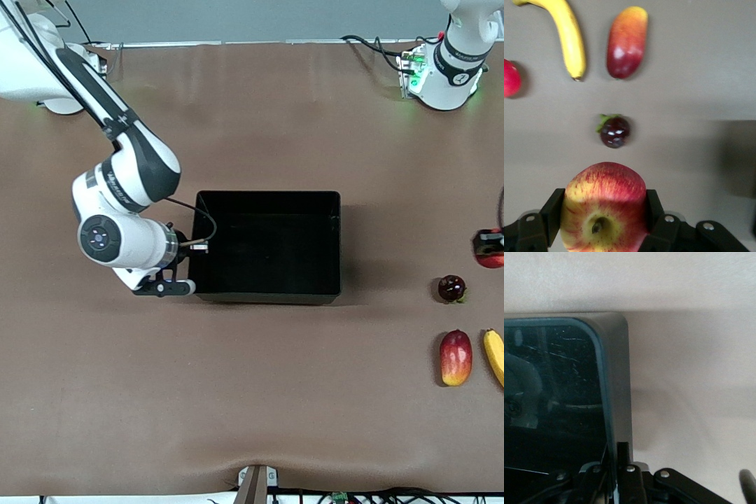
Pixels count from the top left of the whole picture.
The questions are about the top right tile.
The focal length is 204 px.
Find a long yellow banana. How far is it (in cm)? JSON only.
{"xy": [568, 37], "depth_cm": 35.0}
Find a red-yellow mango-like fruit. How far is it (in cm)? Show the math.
Location: (626, 42)
Edges: (608, 40), (645, 44)
Size in the image = √((645 - 608)² + (44 - 40)²) = 37 px
Actual size ≈ 6.4 cm
Depth = focal length × actual size / size in the image = 204 × 6.4 / 37 = 35.3 cm
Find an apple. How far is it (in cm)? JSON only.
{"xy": [604, 207], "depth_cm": 13.6}
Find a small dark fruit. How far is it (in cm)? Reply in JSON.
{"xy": [614, 131], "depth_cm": 36.2}
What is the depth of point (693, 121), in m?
0.40
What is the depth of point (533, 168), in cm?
44.5
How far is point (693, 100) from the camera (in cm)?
39.1
